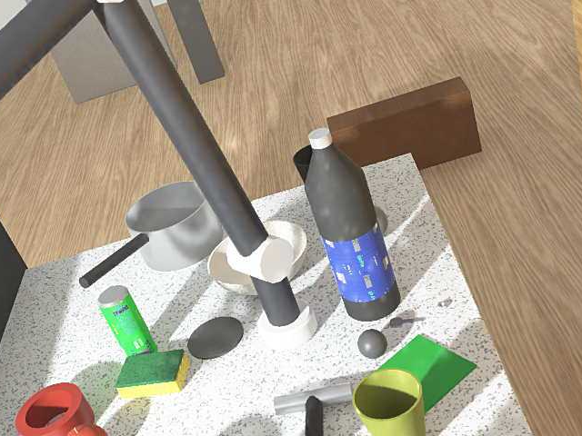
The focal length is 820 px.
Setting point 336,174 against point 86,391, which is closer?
point 336,174

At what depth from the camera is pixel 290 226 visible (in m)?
1.445

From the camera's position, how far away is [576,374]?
1.875m

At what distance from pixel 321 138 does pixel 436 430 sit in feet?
1.345

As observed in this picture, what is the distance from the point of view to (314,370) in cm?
120.4

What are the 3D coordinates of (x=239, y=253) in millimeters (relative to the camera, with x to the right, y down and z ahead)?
(-75, 52, 1189)

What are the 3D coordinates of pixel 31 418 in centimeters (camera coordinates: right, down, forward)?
(-40.1, 31.0, 125.0)

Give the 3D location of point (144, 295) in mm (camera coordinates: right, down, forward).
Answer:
(-270, 143, 1497)

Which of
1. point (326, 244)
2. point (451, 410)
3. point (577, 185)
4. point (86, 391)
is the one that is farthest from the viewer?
point (577, 185)

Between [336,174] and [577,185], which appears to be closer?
[336,174]

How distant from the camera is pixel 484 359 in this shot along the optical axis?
1125mm

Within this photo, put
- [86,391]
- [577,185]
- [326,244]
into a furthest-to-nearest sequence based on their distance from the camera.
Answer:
[577,185], [86,391], [326,244]

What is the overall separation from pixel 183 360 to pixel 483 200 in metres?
1.493

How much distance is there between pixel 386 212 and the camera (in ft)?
4.877

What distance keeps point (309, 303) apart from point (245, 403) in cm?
21.8

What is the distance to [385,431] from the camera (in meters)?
0.982

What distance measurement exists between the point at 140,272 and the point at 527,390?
929 millimetres

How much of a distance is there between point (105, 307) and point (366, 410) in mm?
459

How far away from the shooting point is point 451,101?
2.651 metres

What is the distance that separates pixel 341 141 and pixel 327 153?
158.2 cm

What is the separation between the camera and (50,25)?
87.9 centimetres

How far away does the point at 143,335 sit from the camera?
4.296 feet
